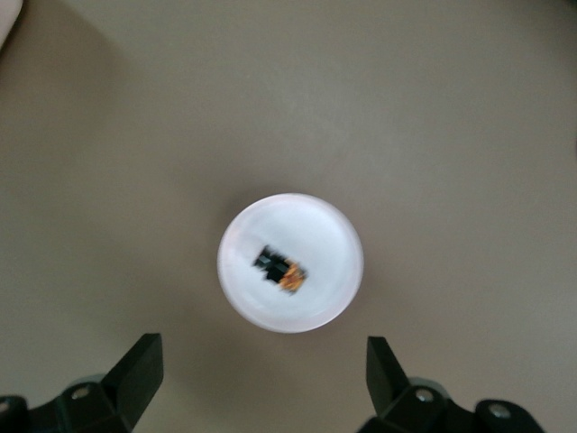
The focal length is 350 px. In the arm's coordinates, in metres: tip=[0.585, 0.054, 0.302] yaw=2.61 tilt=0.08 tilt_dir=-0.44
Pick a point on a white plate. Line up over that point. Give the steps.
White plate: pixel (299, 225)
Where the gripper would land: (298, 235)
Gap right in the picture ≈ 0.002 m
Gap up in the picture ≈ 0.013 m
Picture right, in the arm's axes = (cos(yaw), sin(yaw)) = (cos(2.61), sin(2.61)) = (-0.862, 0.507)
Picture up, in the arm's axes = (-sin(yaw), cos(yaw)) = (-0.507, -0.862)
Move = gap right × picture right + gap up × picture up = 0.002 × (-0.862, 0.507) + 0.013 × (-0.507, -0.862) = (-0.008, -0.010) m
Goal = tip + move = (0.585, 0.054) + (-0.008, -0.010) = (0.577, 0.044) m
Length of the move = √((-0.008)² + (-0.010)²) = 0.013 m
Lined up before the move (within 0.02 m)? 0.013 < 0.02, so yes
